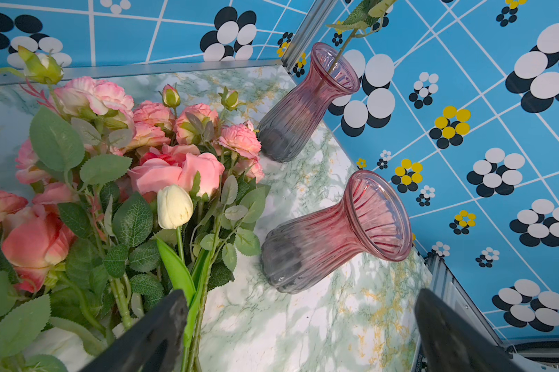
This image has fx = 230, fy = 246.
Taking the point where the gripper's fingers meet when closed as the origin, give the x, y, z location of the pink bloom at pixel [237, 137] in centimetres along the camera axes, x right, y up, z backward.

(-8.7, 9.5, -25.1)

Please determine the vector pointing from the gripper's fingertips to the ribbed pink vase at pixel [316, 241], with components in centimetres along the camera axes (x right, y up, z backward).

(2.5, -3.3, -19.2)

so where's the broad green leaf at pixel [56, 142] relative to the camera? x, y, z please, in centimetres, axes x right, y up, z backward.

(-21.9, 2.3, -21.3)

